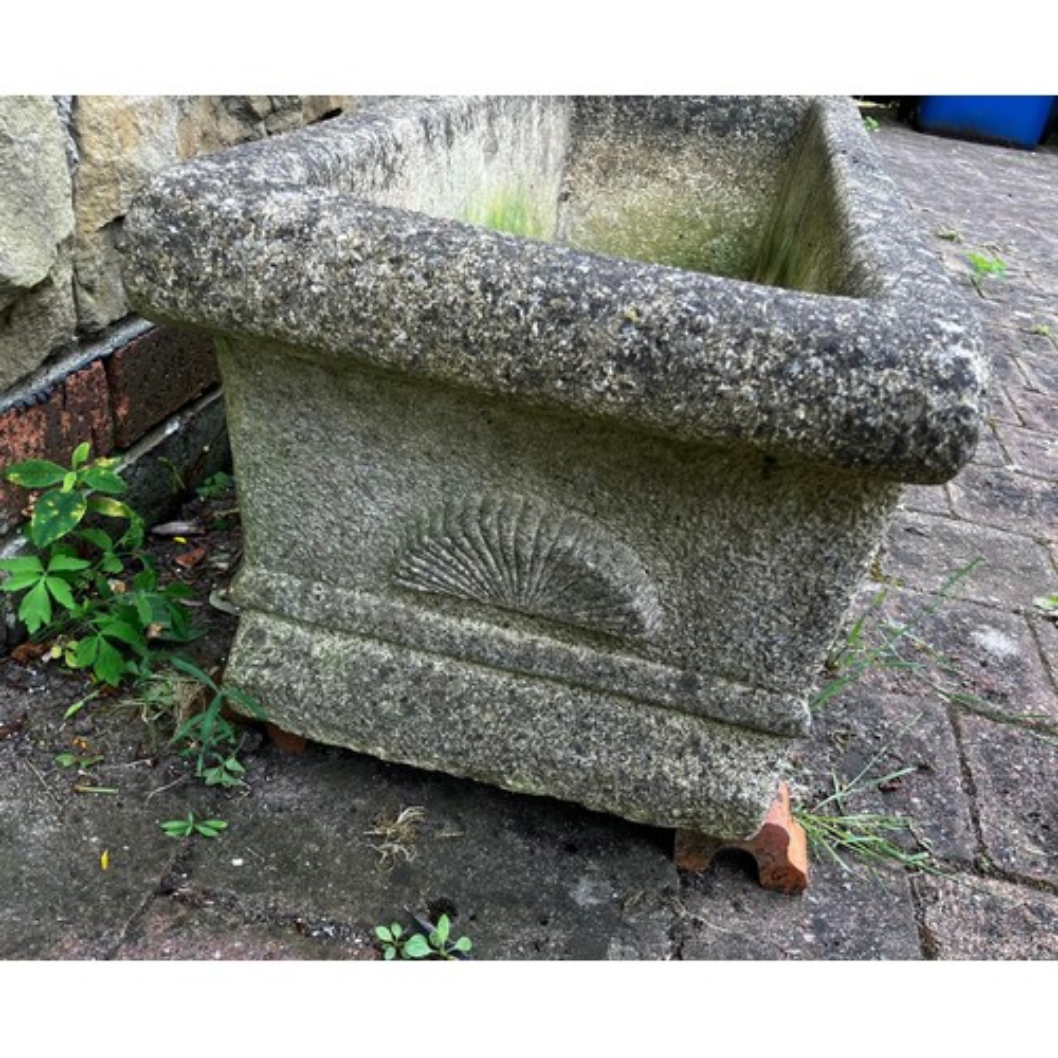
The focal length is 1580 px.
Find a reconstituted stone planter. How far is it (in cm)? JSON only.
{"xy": [563, 428], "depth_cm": 73.3}
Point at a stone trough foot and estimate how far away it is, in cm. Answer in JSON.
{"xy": [762, 847], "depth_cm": 81.9}
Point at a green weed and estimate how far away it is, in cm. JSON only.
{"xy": [214, 731], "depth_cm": 86.3}
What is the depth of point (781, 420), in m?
0.662
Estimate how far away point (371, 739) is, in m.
0.827
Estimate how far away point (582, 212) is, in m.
1.209
